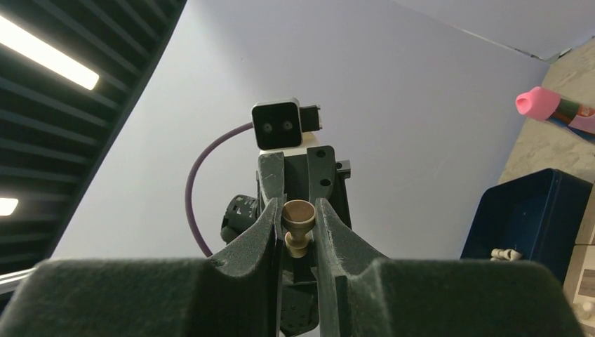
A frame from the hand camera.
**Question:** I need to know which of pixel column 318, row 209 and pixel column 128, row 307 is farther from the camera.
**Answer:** Of pixel column 318, row 209 and pixel column 128, row 307, the camera is farther from pixel column 318, row 209.

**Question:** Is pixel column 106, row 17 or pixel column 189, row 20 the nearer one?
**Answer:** Of the two, pixel column 106, row 17 and pixel column 189, row 20, the one nearest the camera is pixel column 189, row 20.

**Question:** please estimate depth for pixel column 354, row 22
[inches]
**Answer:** From the lens, pixel column 354, row 22 is about 30.5 inches away.

